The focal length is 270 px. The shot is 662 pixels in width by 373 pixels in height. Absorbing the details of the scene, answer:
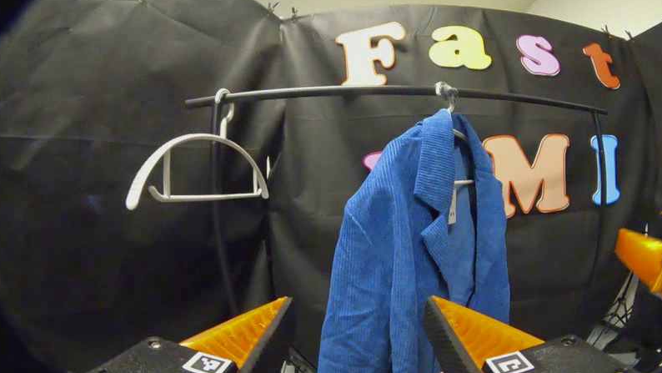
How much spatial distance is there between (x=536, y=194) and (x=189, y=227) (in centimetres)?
98.8

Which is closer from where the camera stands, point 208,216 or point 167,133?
point 167,133

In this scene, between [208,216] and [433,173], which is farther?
[208,216]

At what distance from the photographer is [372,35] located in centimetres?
83.0

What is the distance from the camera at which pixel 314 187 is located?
2.809ft

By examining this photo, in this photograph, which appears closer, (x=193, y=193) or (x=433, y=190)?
(x=433, y=190)

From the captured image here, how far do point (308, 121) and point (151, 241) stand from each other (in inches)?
25.03

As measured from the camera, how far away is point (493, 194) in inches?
15.04

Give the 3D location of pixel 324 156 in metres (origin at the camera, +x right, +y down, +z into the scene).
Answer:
(-0.021, -0.110, 0.854)

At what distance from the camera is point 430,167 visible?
10.85 inches

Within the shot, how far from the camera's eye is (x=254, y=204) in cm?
81.9

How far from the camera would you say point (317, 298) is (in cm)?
83.6

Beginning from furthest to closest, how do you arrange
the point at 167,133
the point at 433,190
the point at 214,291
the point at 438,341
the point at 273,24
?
the point at 273,24, the point at 214,291, the point at 167,133, the point at 433,190, the point at 438,341

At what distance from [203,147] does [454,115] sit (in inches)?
22.36

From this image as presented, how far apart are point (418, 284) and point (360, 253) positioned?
0.086 metres

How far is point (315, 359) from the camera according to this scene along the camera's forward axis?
0.850 metres

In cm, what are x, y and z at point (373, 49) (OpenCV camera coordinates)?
(13.9, -55.5, 82.9)

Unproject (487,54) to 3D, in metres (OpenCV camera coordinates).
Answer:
(0.543, -0.535, 0.718)

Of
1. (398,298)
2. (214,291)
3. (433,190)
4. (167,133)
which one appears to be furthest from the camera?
(214,291)

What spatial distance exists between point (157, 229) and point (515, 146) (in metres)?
1.000

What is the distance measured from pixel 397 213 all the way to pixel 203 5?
0.839m

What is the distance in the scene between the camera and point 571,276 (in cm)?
58.5

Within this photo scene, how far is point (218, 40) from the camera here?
2.097ft
